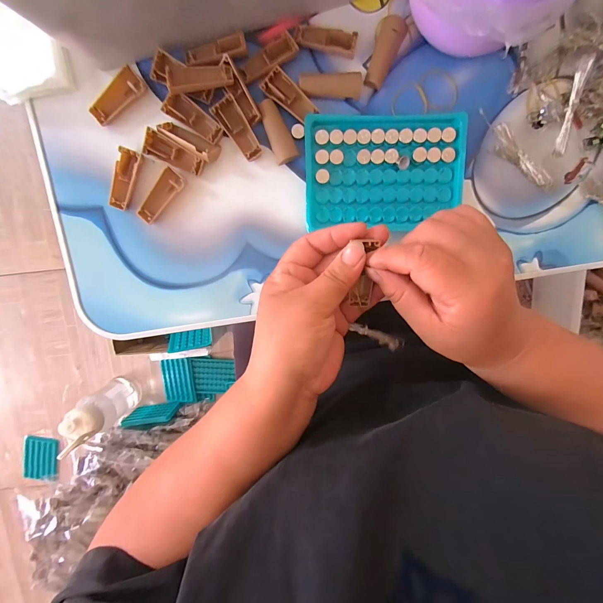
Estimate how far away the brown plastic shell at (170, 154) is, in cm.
25.7
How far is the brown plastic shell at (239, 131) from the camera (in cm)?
25.4
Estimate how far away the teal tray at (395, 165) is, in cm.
25.9
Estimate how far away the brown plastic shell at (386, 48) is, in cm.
25.0
